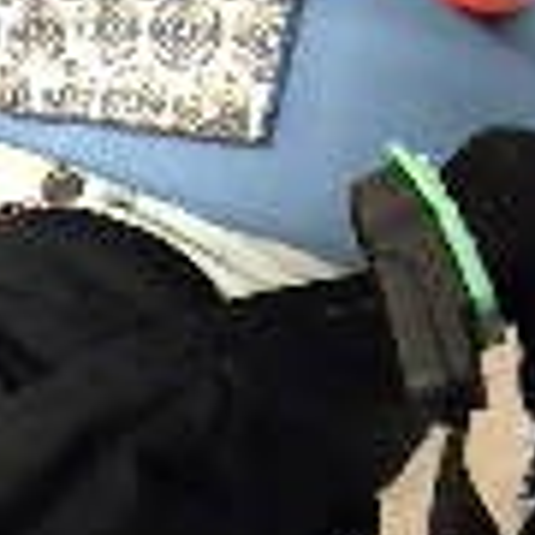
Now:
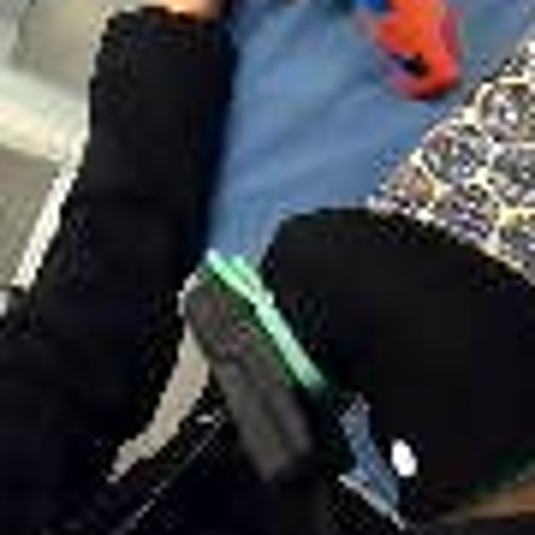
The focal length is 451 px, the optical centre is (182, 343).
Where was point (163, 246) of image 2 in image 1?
out of view
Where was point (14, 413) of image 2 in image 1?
out of view
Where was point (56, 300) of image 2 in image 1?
out of view
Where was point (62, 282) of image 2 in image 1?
out of view
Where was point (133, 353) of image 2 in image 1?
out of view
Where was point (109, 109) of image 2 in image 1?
out of view
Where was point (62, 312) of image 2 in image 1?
out of view
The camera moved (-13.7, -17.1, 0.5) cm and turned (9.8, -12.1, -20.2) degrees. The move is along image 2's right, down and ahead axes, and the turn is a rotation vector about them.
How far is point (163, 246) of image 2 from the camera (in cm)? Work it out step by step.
In image 1: out of view, so can't triangulate
Depth by eye: about 36.1 cm
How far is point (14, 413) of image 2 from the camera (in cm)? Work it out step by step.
In image 1: out of view, so can't triangulate
Depth by eye: about 32.8 cm
